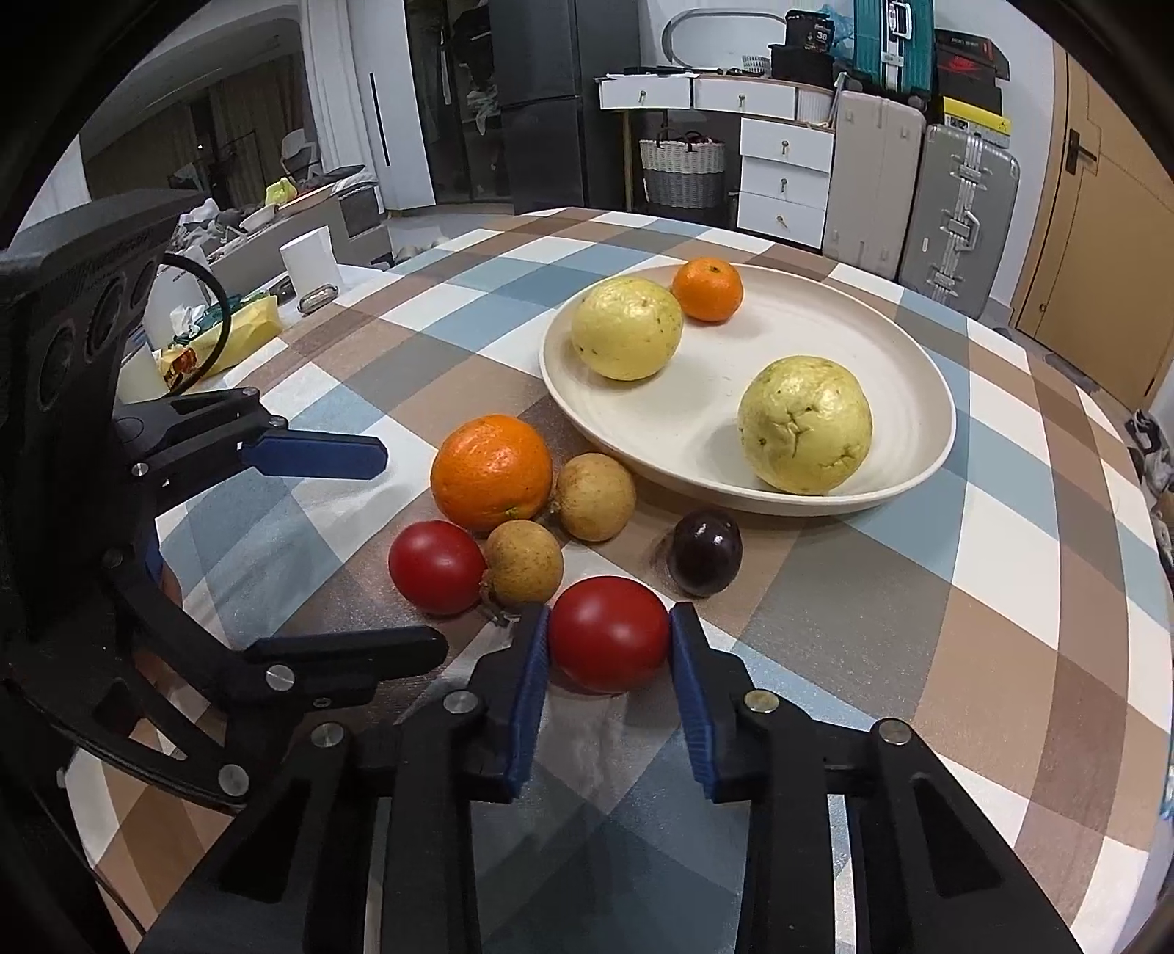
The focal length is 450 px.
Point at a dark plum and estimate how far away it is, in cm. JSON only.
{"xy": [706, 538], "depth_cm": 12.9}
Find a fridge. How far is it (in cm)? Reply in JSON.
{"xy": [564, 150], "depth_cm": 175.2}
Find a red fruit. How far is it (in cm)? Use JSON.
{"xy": [434, 561], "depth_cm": 12.2}
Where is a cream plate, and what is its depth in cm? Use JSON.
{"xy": [674, 422], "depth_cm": 18.8}
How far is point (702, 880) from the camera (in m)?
0.09
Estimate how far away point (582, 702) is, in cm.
12.0
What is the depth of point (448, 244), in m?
0.41
